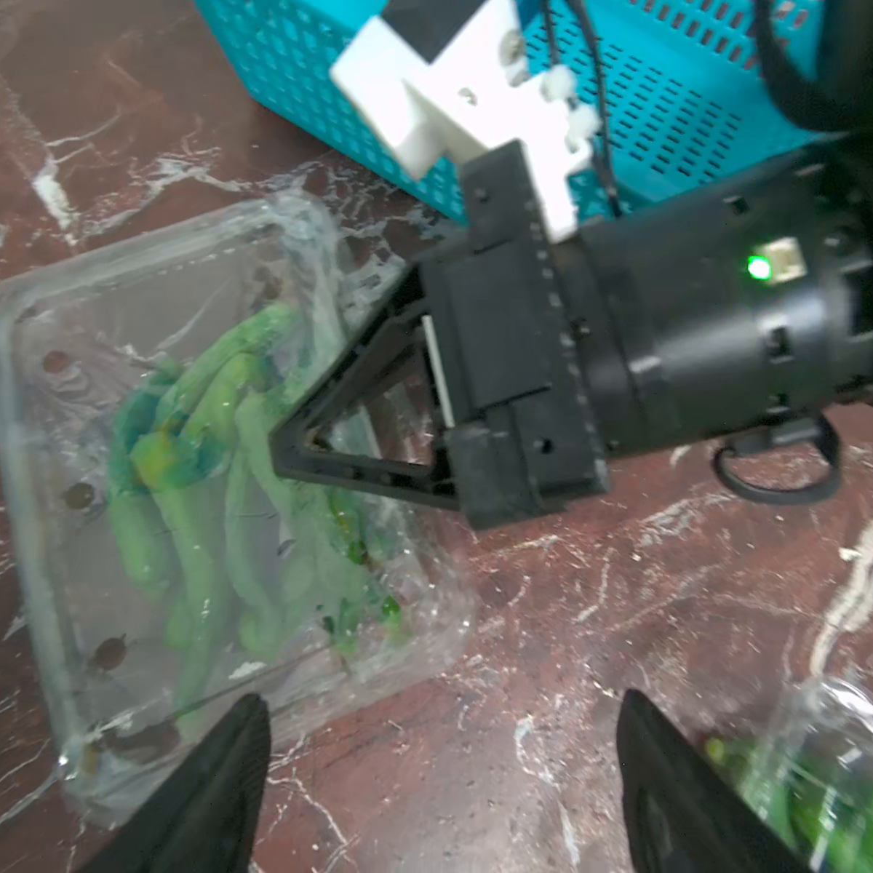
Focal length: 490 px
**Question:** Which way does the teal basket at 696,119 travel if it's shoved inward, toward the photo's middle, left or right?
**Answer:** left

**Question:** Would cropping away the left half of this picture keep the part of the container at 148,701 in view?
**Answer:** no

